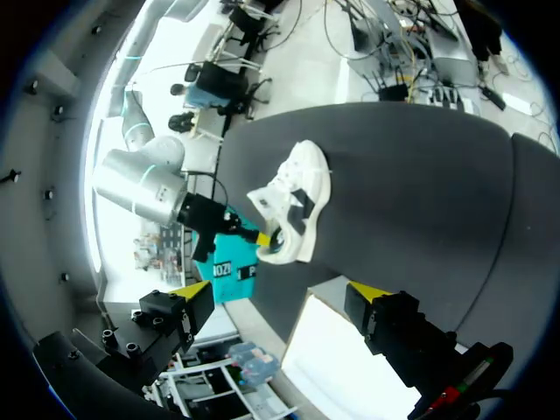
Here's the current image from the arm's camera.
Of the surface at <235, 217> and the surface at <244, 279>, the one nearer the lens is the surface at <235, 217>.
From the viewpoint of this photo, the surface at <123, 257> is 2.56 meters away.
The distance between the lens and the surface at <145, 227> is 2.68 meters.
